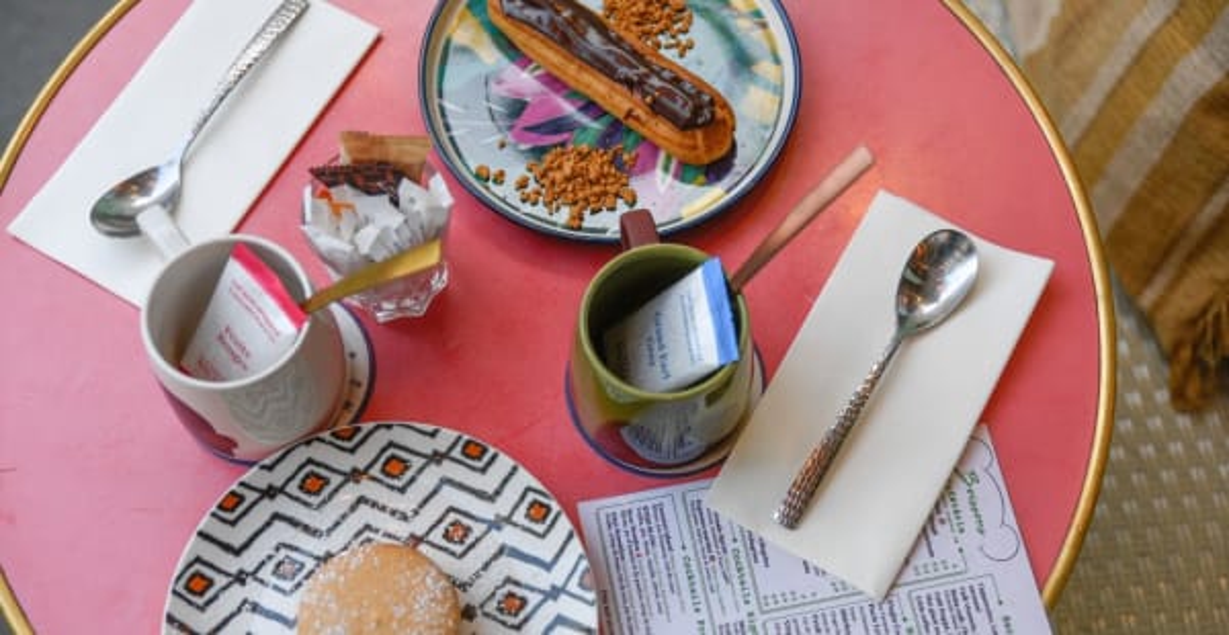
depth at the white paper napkin at pixel (x=894, y=414) ... 79 cm
depth at the surface at (x=1174, y=121) ... 105 cm
depth at the silver teaspoon at pixel (x=914, y=314) ... 80 cm
depth at the white ceramic mug at pixel (x=259, y=394) ... 71 cm
depth at the surface at (x=185, y=480) ... 78 cm
depth at the green ceramic mug at pixel (x=642, y=410) ... 70 cm
the surface at (x=576, y=23) distance from viewpoint ... 87 cm
measured depth of the surface at (x=584, y=87) ... 86 cm
